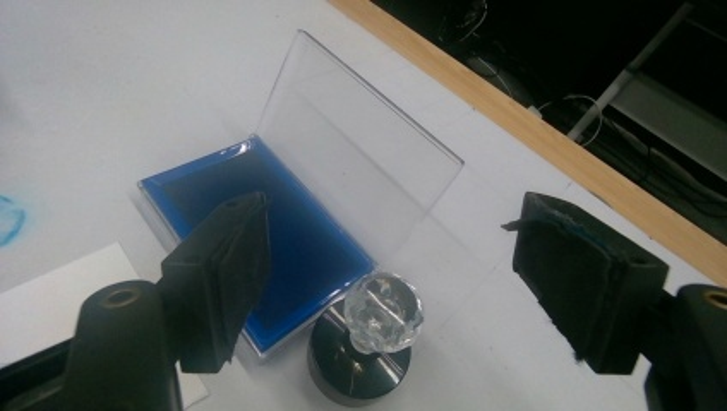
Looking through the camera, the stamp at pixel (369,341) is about 15.0cm away.
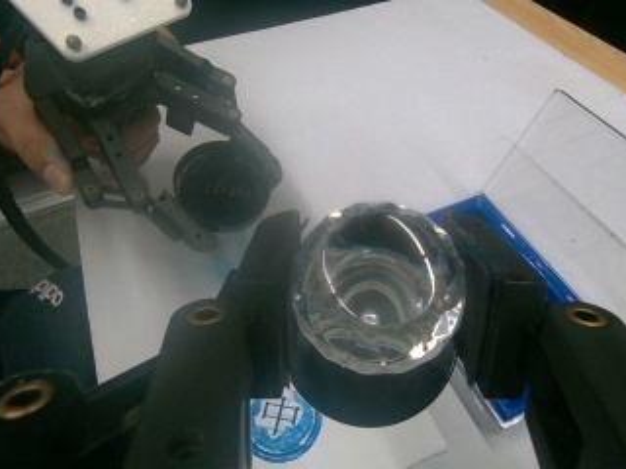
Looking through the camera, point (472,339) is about 8.1cm away.
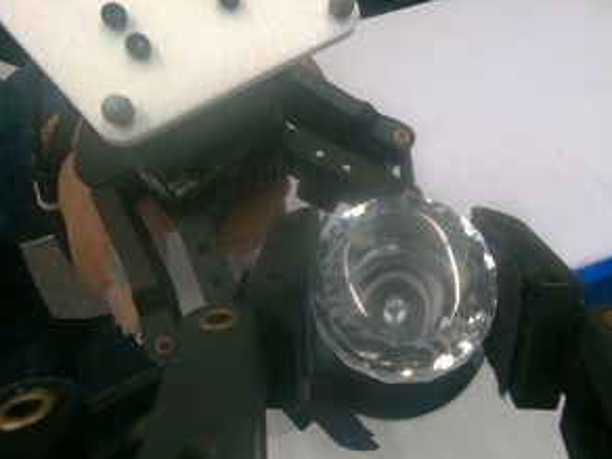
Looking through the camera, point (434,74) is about 36.2cm away.
